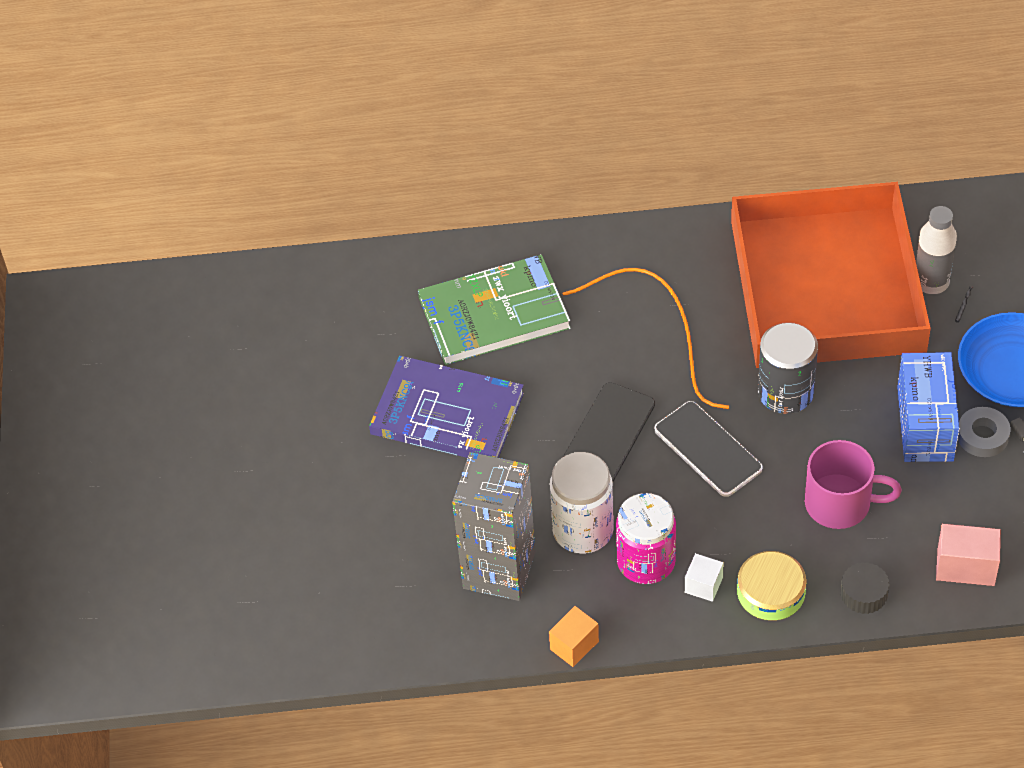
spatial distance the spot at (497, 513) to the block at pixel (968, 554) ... 59 cm
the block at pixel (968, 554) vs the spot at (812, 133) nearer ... the block at pixel (968, 554)
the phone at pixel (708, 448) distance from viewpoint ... 325 cm
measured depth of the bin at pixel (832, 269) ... 341 cm
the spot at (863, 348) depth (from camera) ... 331 cm
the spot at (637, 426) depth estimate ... 327 cm
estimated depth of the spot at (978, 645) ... 399 cm
